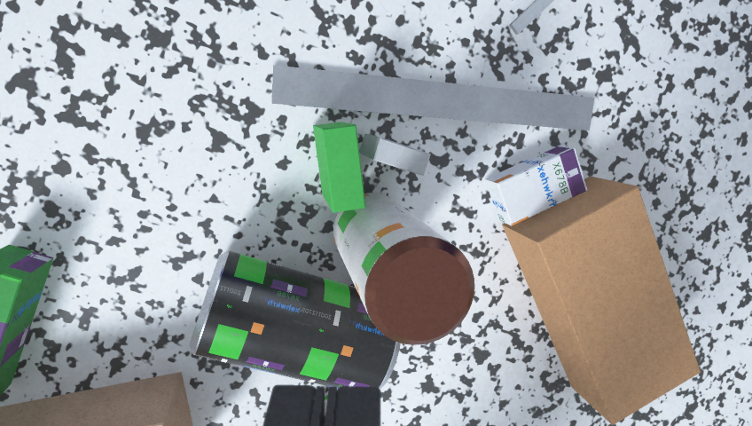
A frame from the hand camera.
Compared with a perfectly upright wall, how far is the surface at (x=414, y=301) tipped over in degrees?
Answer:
90°.
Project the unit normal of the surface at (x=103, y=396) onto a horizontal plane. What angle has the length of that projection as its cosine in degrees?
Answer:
0°.
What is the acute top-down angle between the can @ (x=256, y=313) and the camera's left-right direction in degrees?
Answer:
20°.
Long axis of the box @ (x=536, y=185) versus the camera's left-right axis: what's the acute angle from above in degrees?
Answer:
22°.
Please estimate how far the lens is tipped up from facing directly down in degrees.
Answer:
16°.
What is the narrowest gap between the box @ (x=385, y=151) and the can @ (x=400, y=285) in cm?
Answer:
2.2 centimetres.
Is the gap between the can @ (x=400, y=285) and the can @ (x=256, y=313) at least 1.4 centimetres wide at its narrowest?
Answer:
No.
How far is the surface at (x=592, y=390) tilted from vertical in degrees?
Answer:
0°.
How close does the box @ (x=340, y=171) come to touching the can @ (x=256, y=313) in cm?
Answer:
4.8 centimetres.
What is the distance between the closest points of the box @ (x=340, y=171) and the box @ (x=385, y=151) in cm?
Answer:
0.9 centimetres.
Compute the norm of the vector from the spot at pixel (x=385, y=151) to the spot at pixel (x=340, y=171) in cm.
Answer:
3.2 centimetres.
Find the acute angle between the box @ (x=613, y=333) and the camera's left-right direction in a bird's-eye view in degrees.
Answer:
64°.
